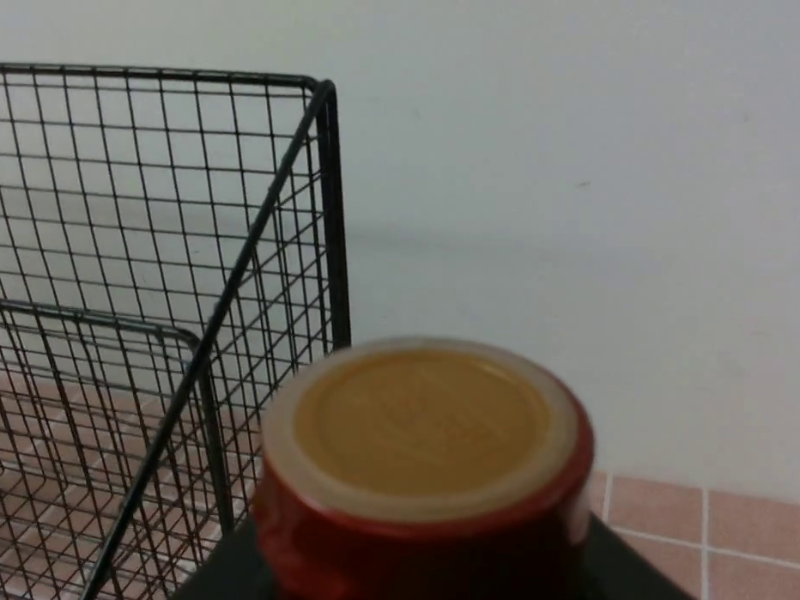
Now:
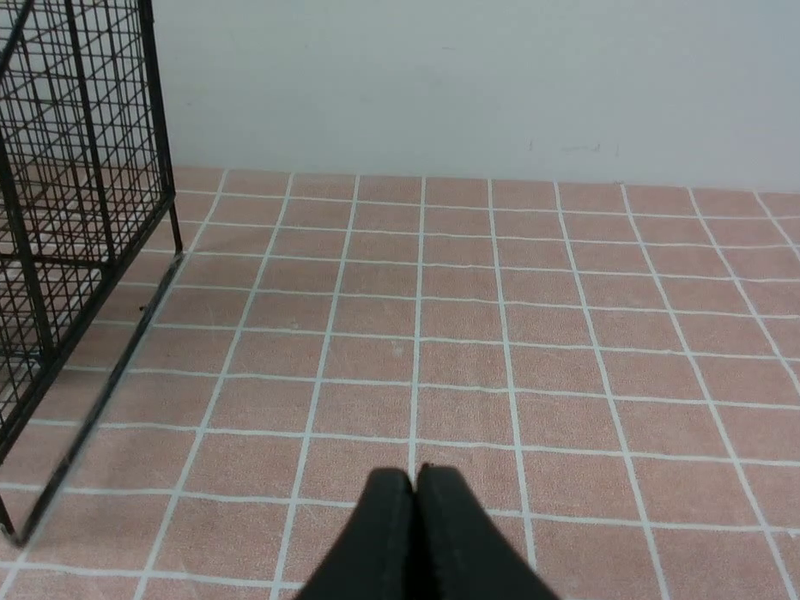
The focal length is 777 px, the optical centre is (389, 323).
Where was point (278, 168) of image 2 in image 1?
hidden
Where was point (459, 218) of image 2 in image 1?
[766, 583]
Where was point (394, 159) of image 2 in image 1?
[665, 461]
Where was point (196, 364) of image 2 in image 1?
out of view
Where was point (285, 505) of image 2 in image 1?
out of view
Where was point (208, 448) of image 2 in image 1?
out of view
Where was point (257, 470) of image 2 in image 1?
out of view
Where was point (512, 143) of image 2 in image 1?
out of view
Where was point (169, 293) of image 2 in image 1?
out of view
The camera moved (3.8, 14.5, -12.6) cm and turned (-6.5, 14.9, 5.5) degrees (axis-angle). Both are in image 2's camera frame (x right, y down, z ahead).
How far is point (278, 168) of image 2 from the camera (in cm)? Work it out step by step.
Same point in image 1: hidden, so can't triangulate
Depth ≈ 61.1 cm
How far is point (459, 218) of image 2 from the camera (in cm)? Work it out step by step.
Same point in image 1: (766, 583)
Lens distortion: small
Corrected for the turn = (766, 583) rotated by (6.5, -14.9, -5.5) degrees = (549, 447)
Disparity in y = 447 − 218 = 229 px
Pixels from centre = 447 − 323 = 124 px
Depth = (focal length × move down − pixels from centre × move ahead) / disparity = (777 × 14.5 − 124 × (-12.6)) / 229 = (11266.5 − (-1562.4)) / 229 = 12828.9 / 229 = 56.0 cm
